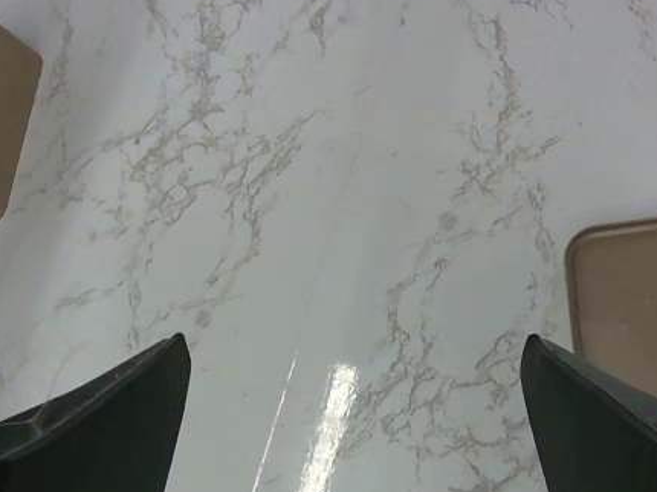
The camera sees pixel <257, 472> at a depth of 0.400 m.
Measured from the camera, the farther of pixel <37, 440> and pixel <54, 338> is pixel <54, 338>.
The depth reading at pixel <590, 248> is 0.371 m.
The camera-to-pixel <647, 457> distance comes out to 0.082 m.
